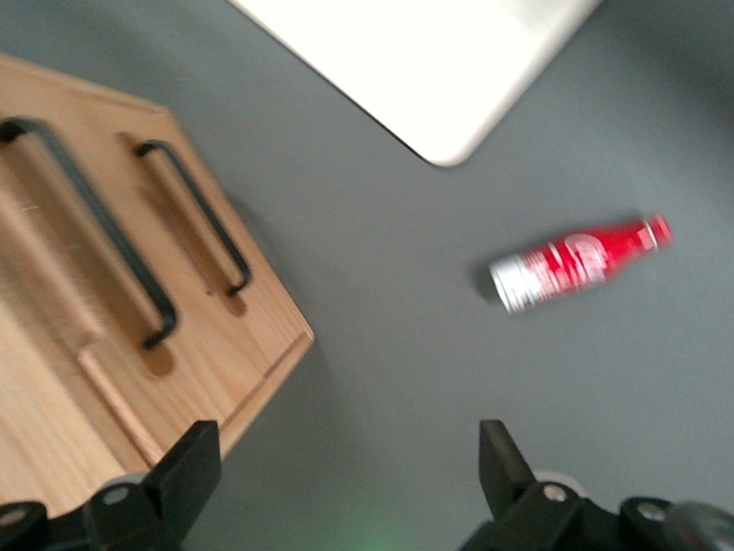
Question: what's the in-plane offset to the handle at (14,126) from the tool tip's line
Answer: Left 21.6 cm, then up 13.1 cm

Question: how far is the handle at (14,126) in front of gripper along the direction its pointing
Answer: About 13.7 cm

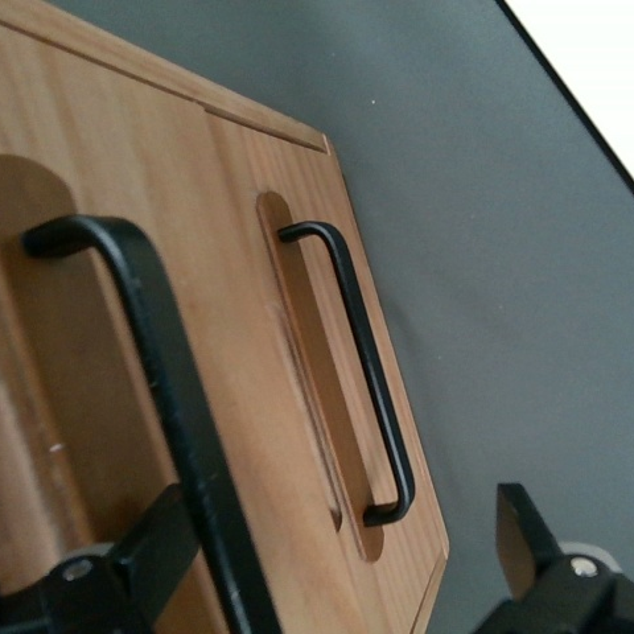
Question: what's the in-plane offset to the handle at (381,514) from the tool tip's line
Answer: Right 1.3 cm, then down 7.0 cm

Question: how far is the handle at (381,514) in front of gripper along the direction its pointing
Answer: About 11.5 cm

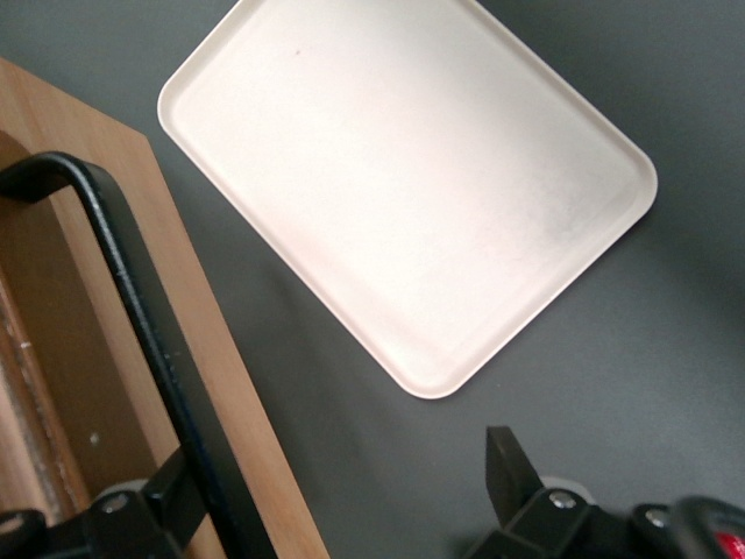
Question: what's the in-plane offset to the tray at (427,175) from the tool tip's line
Answer: Right 5.1 cm, then up 11.3 cm

Question: how far is the tray in front of gripper along the direction its pointing
Answer: About 25.0 cm

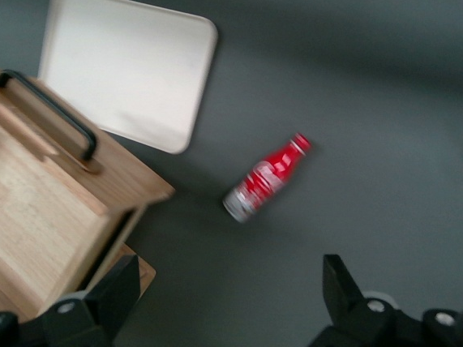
Question: what's the in-plane offset to the handle at (6,74) from the tool tip's line
Answer: Left 30.2 cm, then up 12.1 cm

Question: how far is the handle at (6,74) in front of gripper along the direction its pointing
Answer: About 26.0 cm

